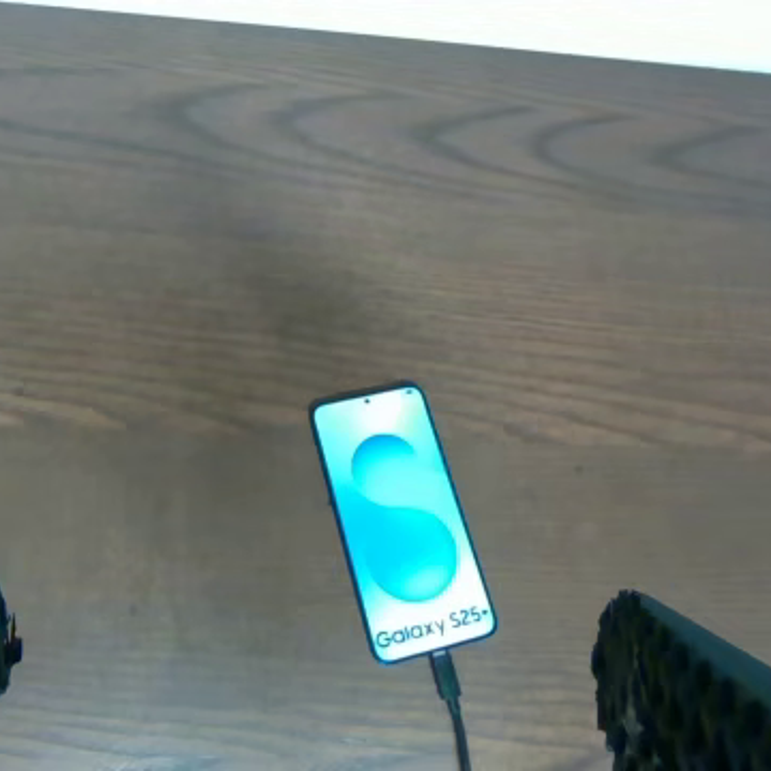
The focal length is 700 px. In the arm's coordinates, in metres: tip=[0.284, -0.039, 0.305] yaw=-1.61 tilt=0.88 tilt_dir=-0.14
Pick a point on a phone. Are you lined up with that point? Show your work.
Phone: pixel (395, 502)
Where the gripper would land if lowered vertically: (232, 676)
Gap right in the picture ≈ 0.093 m
Gap up in the picture ≈ 0.099 m
Picture right, in the arm's axes = (cos(yaw), sin(yaw)) = (cos(-1.61), sin(-1.61)) = (-0.039, -0.999)
Picture up, in the arm's axes = (-sin(yaw), cos(yaw)) = (0.999, -0.039)
Move = gap right × picture right + gap up × picture up = 0.093 × (-0.039, -0.999) + 0.099 × (0.999, -0.039) = (0.095, -0.097) m
Goal = tip + move = (0.284, -0.039) + (0.095, -0.097) = (0.379, -0.136) m
Distance to move = √(0.095² + (-0.097)²) = 0.136 m
Lined up (within 0.02 m)? 0.136 ≥ 0.02, so no
